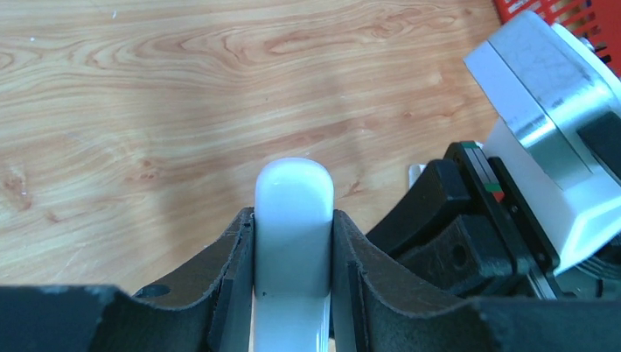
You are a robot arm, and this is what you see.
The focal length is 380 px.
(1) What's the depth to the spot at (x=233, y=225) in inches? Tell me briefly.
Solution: 4.8 inches or so.
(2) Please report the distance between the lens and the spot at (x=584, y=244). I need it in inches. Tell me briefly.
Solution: Depth: 4.8 inches.
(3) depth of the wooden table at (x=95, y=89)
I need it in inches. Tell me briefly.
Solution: 11.7 inches from the camera.
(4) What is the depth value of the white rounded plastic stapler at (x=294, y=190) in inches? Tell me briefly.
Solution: 4.9 inches, roughly.
